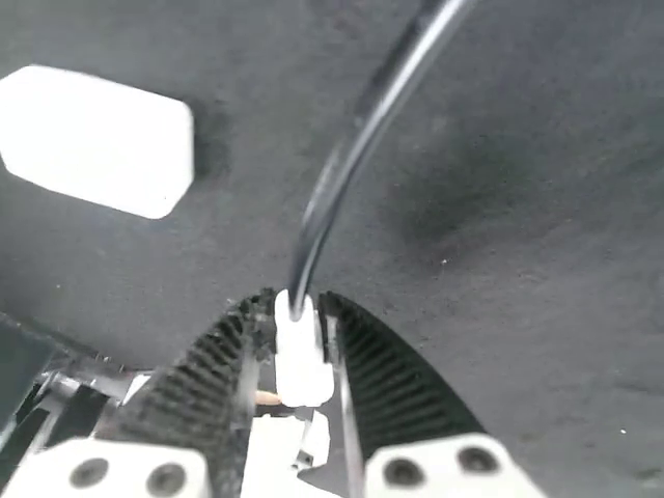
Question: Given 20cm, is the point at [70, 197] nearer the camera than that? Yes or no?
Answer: Yes

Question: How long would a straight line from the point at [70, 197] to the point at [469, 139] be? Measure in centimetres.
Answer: Approximately 13.8cm

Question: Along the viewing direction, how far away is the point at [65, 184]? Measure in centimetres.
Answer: Approximately 13.1cm

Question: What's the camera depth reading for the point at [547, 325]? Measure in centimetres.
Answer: Approximately 17.1cm

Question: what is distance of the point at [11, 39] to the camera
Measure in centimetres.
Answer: Approximately 12.5cm

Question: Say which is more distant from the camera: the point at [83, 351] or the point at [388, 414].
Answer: The point at [83, 351]

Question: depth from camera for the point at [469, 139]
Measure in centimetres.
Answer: Approximately 12.3cm

